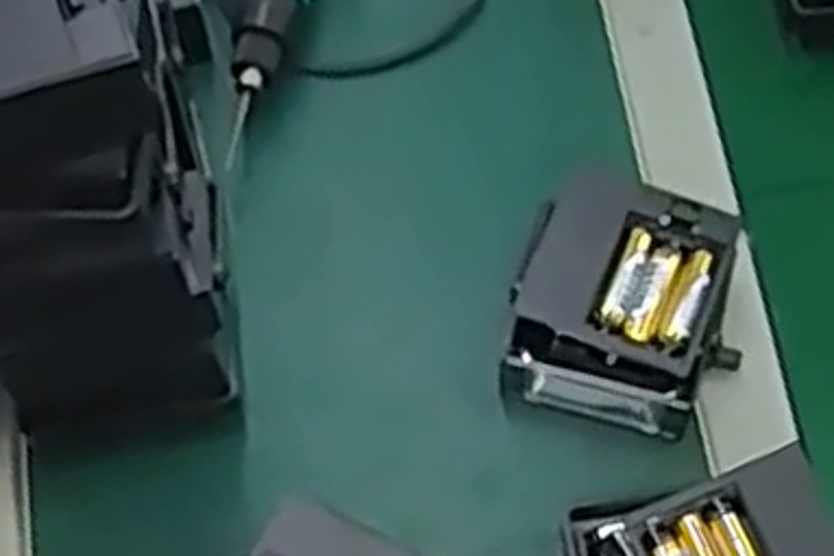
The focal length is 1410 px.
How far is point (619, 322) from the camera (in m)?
0.599
